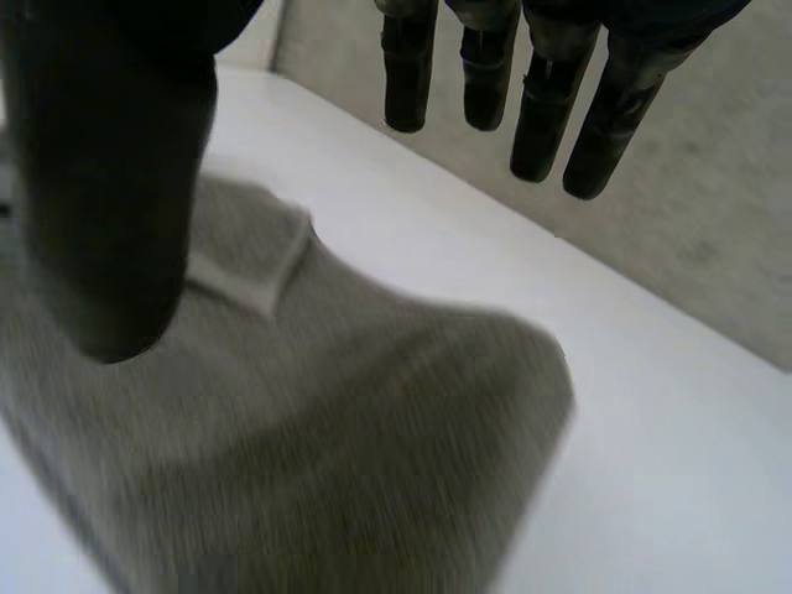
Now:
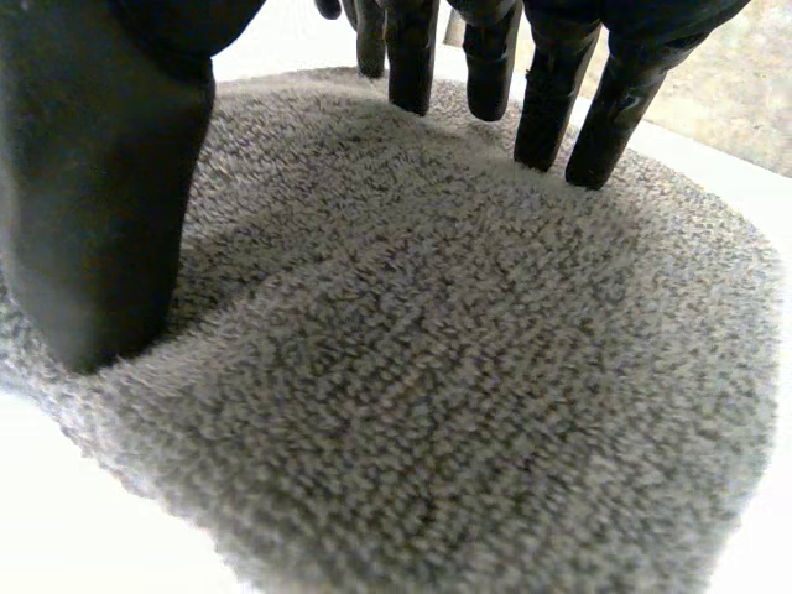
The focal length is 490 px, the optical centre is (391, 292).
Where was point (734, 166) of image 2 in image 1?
[488, 208]
